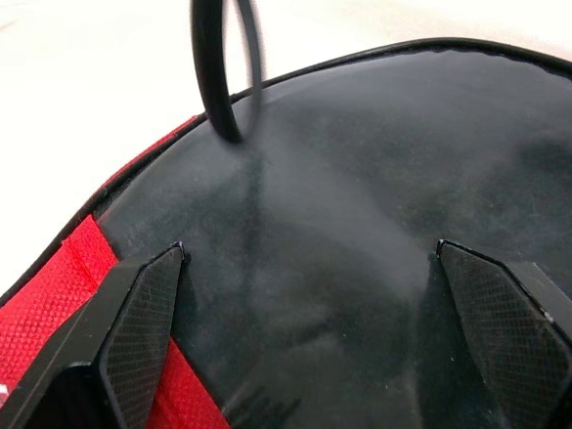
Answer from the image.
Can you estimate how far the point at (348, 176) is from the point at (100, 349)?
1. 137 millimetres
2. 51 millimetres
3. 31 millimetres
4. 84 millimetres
4
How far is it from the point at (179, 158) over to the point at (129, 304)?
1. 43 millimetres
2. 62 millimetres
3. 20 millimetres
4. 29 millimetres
2
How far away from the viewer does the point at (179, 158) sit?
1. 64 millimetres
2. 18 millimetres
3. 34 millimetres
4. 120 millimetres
4
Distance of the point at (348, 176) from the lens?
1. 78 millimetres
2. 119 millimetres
2
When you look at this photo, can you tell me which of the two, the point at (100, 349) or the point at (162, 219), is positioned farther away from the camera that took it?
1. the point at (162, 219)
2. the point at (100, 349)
1
